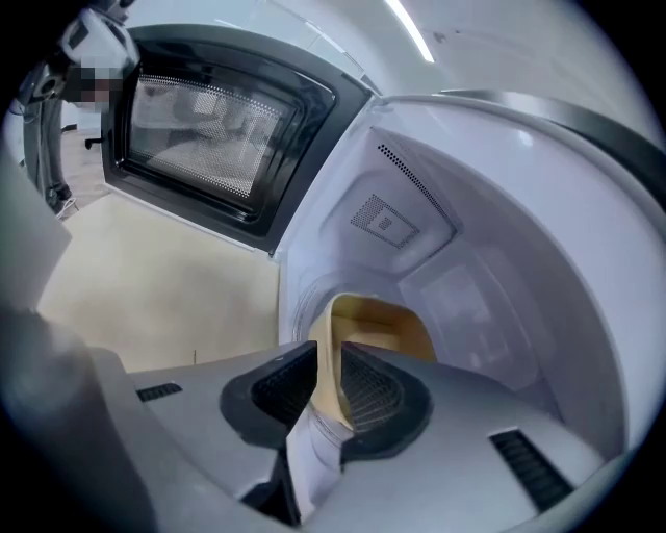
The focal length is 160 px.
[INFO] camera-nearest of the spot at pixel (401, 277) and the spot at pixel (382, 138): the spot at pixel (382, 138)
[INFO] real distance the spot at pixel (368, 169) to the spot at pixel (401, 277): 25 cm
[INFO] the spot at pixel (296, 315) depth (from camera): 17 cm
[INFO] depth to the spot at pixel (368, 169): 15 cm
